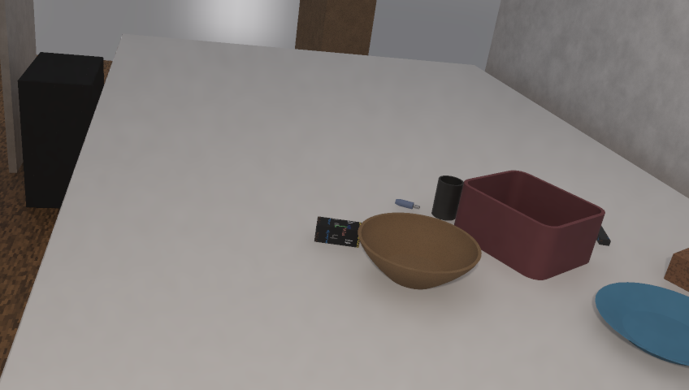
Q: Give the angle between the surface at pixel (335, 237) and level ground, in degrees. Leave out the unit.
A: 90
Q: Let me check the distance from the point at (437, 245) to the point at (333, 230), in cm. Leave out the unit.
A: 14.1
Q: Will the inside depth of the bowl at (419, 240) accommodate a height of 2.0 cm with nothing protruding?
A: yes
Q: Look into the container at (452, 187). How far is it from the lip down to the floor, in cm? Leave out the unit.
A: 5.4
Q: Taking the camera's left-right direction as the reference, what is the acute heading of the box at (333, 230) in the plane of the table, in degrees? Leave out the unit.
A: 2
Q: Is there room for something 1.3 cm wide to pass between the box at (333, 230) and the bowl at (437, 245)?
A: yes
